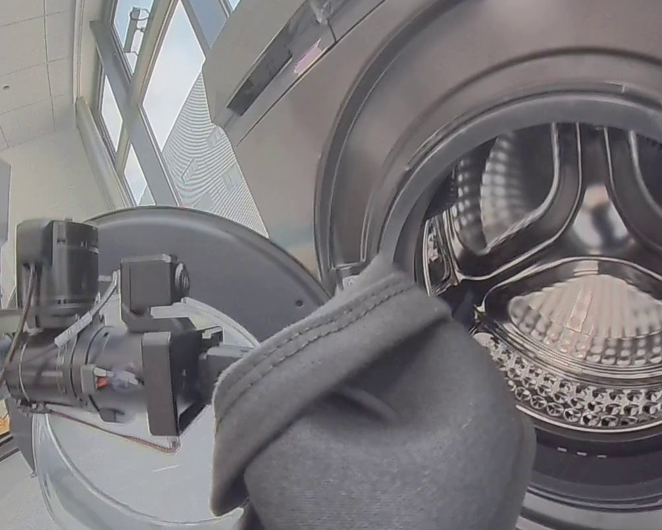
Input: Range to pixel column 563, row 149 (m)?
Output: 0.399
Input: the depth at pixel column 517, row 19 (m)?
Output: 0.159
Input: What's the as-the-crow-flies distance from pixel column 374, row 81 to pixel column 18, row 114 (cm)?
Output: 432.1
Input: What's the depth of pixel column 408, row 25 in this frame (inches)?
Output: 7.7
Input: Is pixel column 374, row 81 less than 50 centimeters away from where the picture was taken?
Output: Yes
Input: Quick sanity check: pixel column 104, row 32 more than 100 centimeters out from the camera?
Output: Yes
